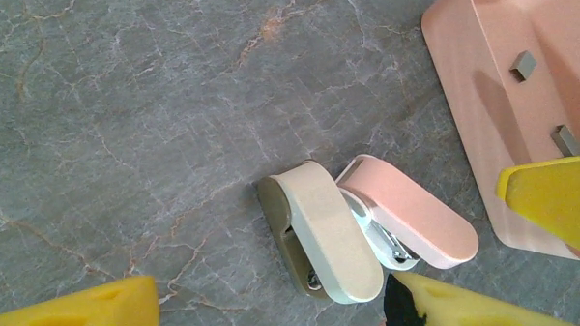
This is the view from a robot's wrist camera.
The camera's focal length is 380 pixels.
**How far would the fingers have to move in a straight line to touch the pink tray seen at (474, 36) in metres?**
0.195 meters

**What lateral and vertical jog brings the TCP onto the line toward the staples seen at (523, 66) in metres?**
0.183 meters to the right; 0.009 meters up

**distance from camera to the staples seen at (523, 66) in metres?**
0.275 meters

